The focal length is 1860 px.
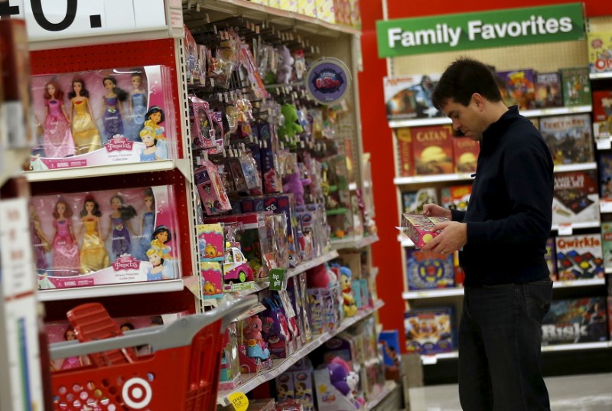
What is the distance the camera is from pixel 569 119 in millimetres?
14195

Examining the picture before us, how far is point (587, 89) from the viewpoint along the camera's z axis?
1402cm

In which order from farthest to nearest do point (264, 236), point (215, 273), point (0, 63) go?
point (264, 236) → point (215, 273) → point (0, 63)

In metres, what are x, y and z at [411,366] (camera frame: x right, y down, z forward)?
(0.76, 1.17, 13.55)

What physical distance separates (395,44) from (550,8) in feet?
3.98

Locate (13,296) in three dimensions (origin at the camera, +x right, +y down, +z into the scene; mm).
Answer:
(-483, 150, 3080)

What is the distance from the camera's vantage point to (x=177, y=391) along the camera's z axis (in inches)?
176

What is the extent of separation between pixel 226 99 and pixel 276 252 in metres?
0.82

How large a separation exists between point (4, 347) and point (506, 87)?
11224 millimetres

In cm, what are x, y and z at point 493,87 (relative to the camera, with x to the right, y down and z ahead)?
(69, -44, 689)

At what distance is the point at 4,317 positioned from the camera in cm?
305

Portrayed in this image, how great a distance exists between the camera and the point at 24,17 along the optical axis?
6.50 metres

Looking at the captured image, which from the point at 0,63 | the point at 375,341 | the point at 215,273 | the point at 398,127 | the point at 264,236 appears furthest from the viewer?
the point at 398,127

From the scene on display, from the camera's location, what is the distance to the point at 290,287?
927 cm

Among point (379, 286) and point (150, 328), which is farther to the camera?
point (379, 286)

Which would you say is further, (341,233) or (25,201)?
(341,233)

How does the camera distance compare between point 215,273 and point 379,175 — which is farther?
point 379,175

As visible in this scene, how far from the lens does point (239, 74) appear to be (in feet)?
28.3

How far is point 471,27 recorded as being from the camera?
46.7 feet

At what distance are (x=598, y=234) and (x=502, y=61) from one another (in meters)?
1.77

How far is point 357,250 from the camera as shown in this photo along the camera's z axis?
1208cm

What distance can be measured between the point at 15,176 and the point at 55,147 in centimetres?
350

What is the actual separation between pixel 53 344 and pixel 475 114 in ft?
8.54
